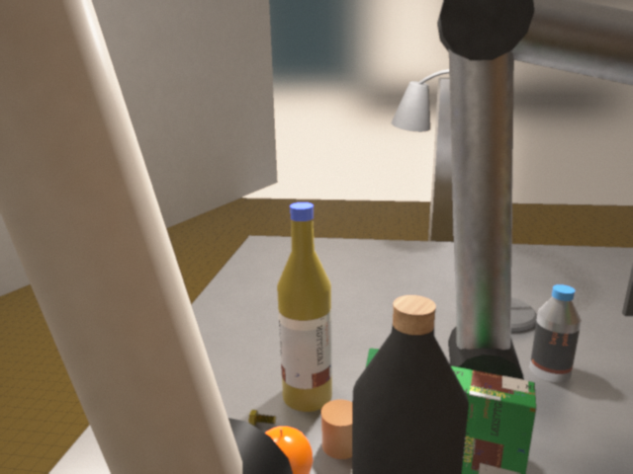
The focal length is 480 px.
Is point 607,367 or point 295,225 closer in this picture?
point 295,225

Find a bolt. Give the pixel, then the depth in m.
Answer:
(260,418), 0.669 m

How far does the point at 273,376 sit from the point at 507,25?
1.956ft

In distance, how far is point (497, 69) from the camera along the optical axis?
1.491ft

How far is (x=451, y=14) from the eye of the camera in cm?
43.3

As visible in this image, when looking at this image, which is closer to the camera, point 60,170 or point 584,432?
point 60,170

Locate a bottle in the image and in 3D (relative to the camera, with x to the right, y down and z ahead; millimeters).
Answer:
[305,319], at (-15, 112, 647)

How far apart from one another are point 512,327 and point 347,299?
33.1cm

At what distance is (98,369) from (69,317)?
3.3 cm

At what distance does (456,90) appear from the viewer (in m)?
0.478

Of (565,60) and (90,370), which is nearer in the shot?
(90,370)

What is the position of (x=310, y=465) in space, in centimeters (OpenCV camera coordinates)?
(-0.7, 26.7, 55.8)

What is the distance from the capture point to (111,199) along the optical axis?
9.86 inches

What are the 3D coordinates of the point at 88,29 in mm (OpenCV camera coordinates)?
(-117, -106, 245)

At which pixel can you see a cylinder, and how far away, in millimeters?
(337, 429), 597 millimeters

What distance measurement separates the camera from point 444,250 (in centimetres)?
129.5

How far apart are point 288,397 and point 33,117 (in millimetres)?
567

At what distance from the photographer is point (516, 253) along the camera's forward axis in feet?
4.149

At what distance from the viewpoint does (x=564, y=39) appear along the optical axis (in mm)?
437

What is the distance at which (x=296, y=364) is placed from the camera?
0.674 meters
